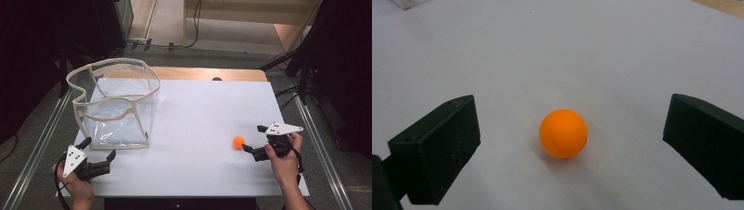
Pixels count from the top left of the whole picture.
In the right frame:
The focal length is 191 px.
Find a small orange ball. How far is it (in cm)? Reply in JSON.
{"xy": [562, 133], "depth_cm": 14.4}
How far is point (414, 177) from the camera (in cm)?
5.7
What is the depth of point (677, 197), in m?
0.149
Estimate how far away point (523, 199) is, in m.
0.149
